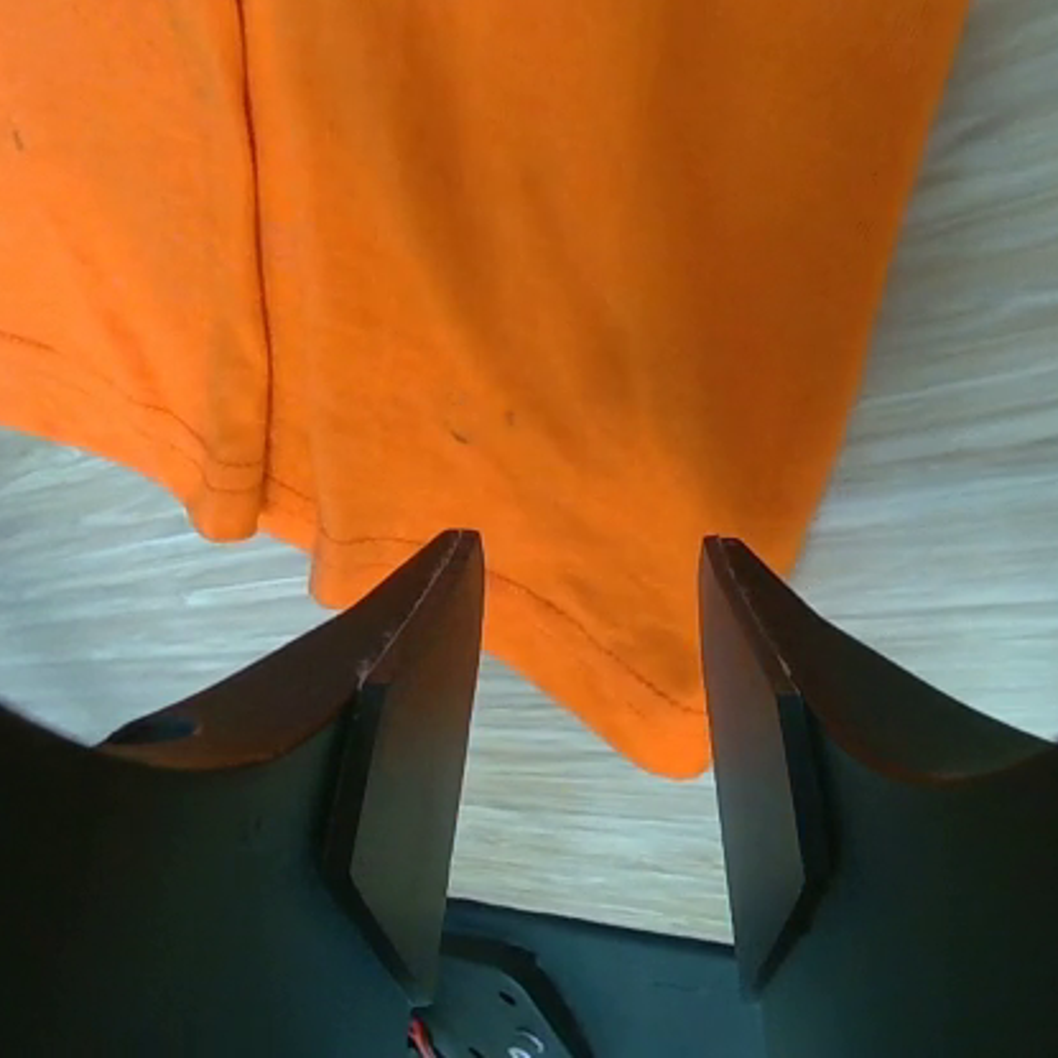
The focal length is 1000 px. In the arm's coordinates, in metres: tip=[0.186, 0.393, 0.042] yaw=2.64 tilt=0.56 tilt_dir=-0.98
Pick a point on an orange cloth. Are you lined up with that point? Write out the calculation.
Orange cloth: at (388, 189)
Spot straight below the gripper: (660, 480)
Error right in the image: about -0.049 m
Error up in the image: about 0.042 m
Image right, in the arm's axes = (cos(yaw), sin(yaw)) = (cos(2.64), sin(2.64)) = (-0.877, 0.481)
Image up, in the arm's axes = (-sin(yaw), cos(yaw)) = (-0.481, -0.877)
Move = error right * image right + error up * image up = -0.049 * (-0.877, 0.481) + 0.042 * (-0.481, -0.877) = (0.023, -0.060) m
Target = tip + move = (0.186, 0.393) + (0.023, -0.060) = (0.209, 0.333) m
Distance to move = sqrt(0.023^2 + (-0.060)^2) = 0.064 m
Lined up (within 0.02 m)? 0.064 >= 0.02, so no
